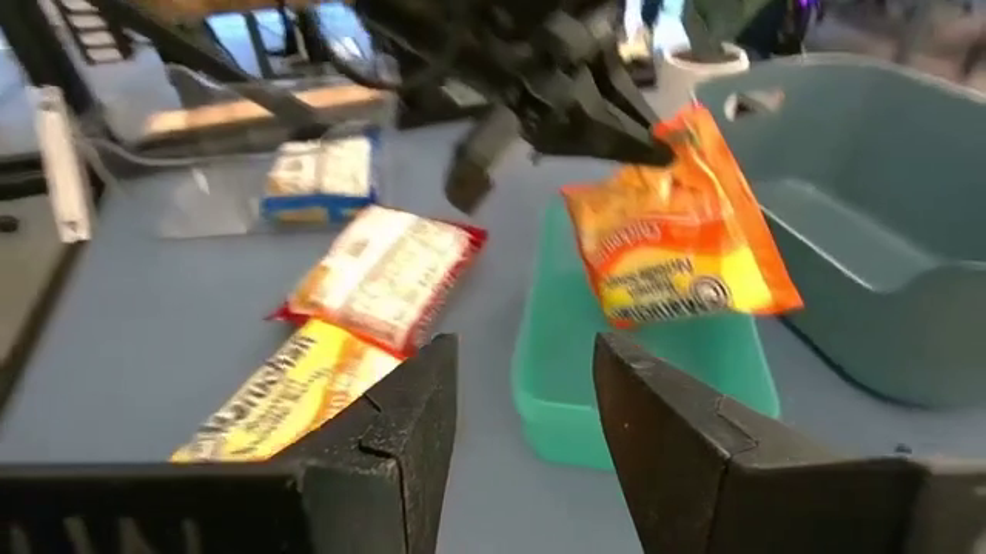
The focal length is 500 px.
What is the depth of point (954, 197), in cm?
37.6
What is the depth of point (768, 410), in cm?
24.0
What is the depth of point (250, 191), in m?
0.473
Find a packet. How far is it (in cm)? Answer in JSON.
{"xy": [683, 260], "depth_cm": 28.3}
